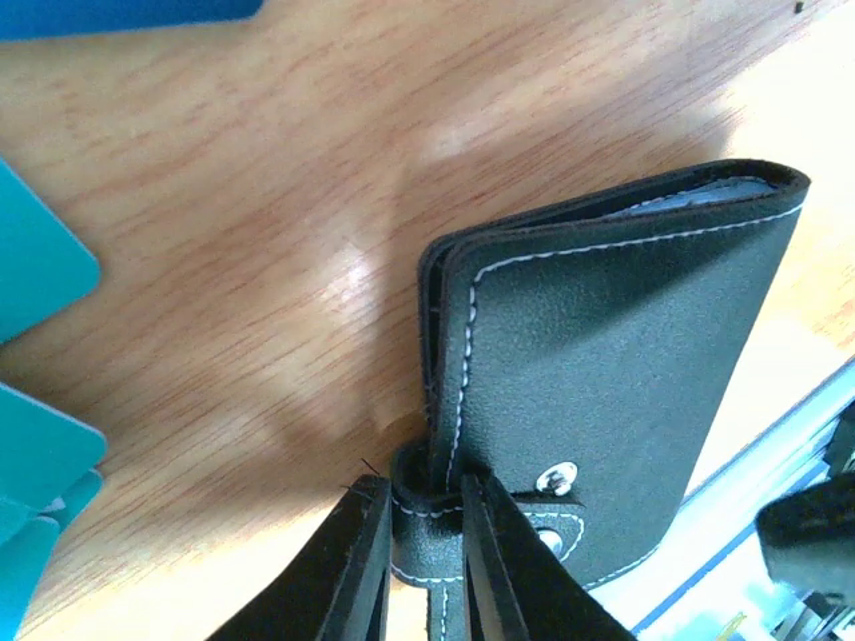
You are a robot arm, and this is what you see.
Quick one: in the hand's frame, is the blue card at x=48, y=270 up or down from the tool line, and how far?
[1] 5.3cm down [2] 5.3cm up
[2]
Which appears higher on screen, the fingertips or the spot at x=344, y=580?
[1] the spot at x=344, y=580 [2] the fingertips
[2]
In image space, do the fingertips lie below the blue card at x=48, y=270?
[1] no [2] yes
[2]
